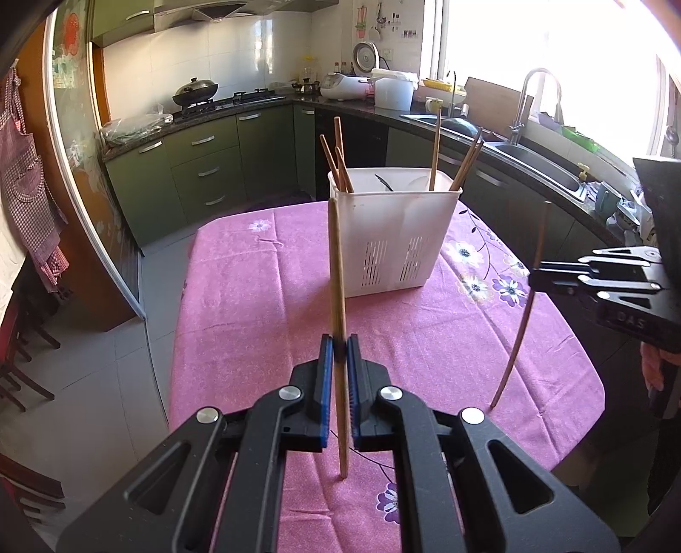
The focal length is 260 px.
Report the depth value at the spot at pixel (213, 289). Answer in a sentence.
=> Judging by eye, the spot at pixel (213, 289) is 35.7 centimeters from the camera.
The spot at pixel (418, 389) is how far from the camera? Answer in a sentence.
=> The spot at pixel (418, 389) has a depth from the camera of 26.1 centimeters.
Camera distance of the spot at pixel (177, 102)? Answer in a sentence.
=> The distance between the lens and the spot at pixel (177, 102) is 117.4 centimeters.
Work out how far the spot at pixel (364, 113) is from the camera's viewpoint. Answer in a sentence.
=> In camera coordinates, the spot at pixel (364, 113) has a depth of 101.8 centimeters.
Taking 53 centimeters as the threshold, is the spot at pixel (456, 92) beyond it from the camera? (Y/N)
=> Y.
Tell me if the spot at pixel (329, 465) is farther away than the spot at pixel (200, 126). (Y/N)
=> N.
